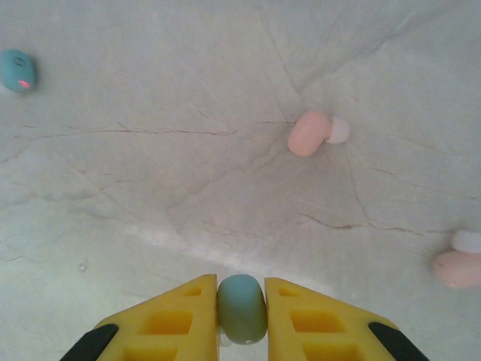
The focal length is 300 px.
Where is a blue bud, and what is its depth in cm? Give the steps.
Pixel: (241, 310)
Edge pixels: (237, 275), (246, 343)
Apparent span = √((246 − 237)² + (343 − 275)²) = 69 px
Real span ≈ 1.8 cm
Depth = focal length × real span / apparent span = 300 × 1.8 / 69 = 7.8 cm
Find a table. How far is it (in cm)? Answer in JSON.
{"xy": [150, 188], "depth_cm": 16.5}
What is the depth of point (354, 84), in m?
0.133
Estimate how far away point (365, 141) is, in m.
0.136
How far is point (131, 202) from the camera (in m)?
0.170
